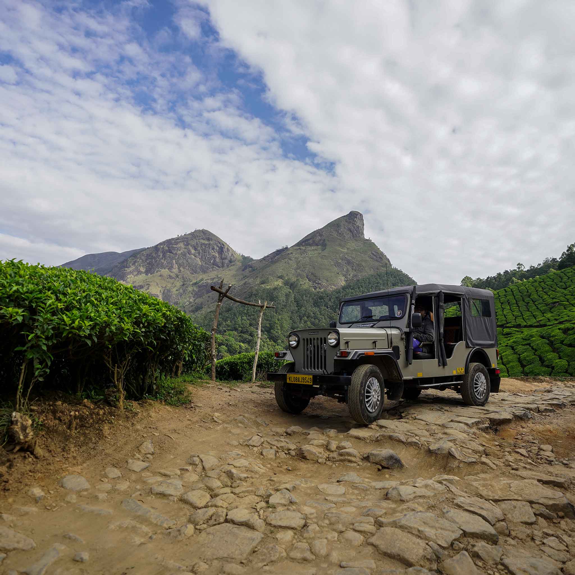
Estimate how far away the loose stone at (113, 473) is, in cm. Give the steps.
Edges: (104, 472), (121, 472)
True size ~ 17.1 cm
Size in pixels = 121 - 104 = 17 px
Focal length ~ 370 px
Distance from the camera = focal length * true size / size in pixels = 370 * 17.1 / 17 = 372.2 cm
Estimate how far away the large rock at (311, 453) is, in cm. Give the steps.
Edges: (297, 450), (325, 456)
True size ~ 37.1 cm
Size in pixels = sqrt((325 - 297)**2 + (456 - 450)**2) = 29 px
Distance from the camera = focal length * true size / size in pixels = 370 * 37.1 / 29 = 473.3 cm
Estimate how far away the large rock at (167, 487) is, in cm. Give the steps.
Edges: (151, 488), (183, 488)
True size ~ 31.1 cm
Size in pixels = 183 - 151 = 32 px
Distance from the camera = focal length * true size / size in pixels = 370 * 31.1 / 32 = 359.6 cm
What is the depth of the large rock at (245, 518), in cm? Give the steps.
Edges: (227, 512), (264, 524)
True size ~ 32.2 cm
Size in pixels = sqrt((264 - 227)**2 + (524 - 512)**2) = 39 px
Distance from the camera = focal length * true size / size in pixels = 370 * 32.2 / 39 = 305.5 cm
